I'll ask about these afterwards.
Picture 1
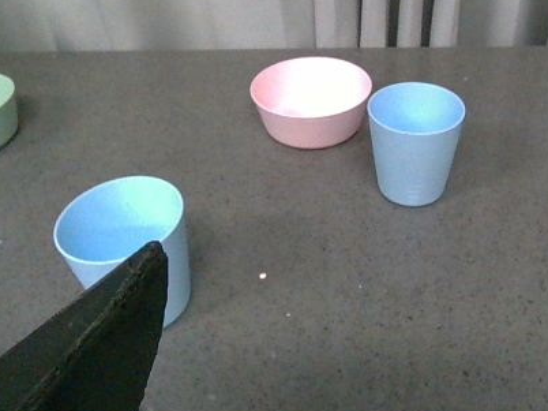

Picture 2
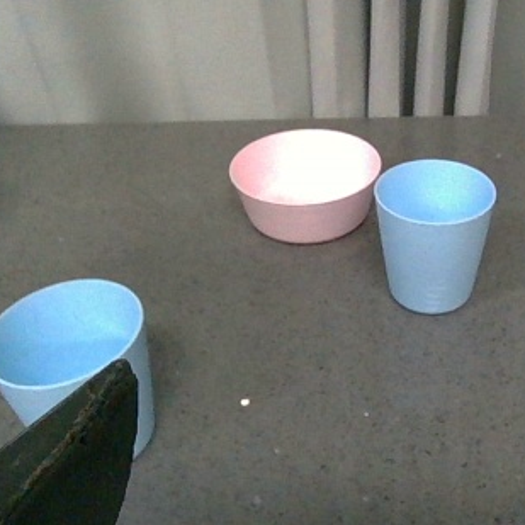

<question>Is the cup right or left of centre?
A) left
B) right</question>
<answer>B</answer>
